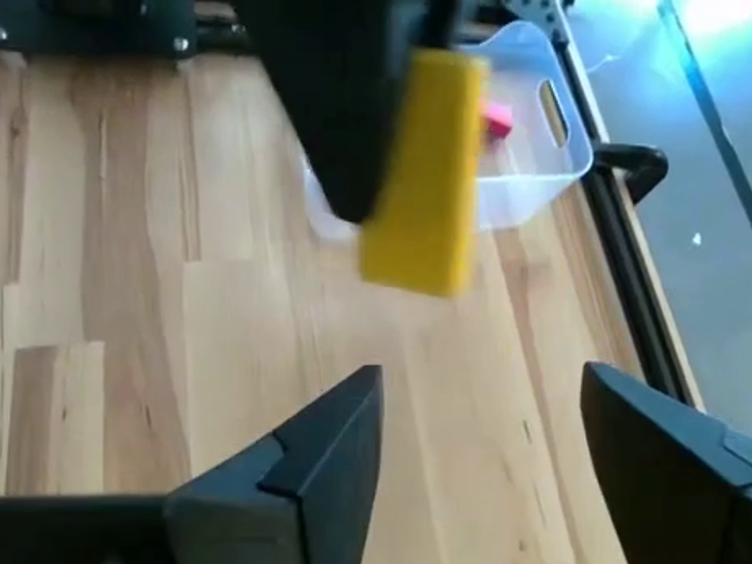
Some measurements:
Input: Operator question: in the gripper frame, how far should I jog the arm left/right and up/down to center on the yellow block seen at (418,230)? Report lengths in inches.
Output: In the gripper's own frame, pointing the fingers straight at the yellow block seen at (418,230) calls for a shift of 0.6 in left and 1.0 in up.
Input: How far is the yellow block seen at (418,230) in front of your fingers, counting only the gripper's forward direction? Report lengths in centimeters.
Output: The yellow block seen at (418,230) is 3.4 cm ahead.
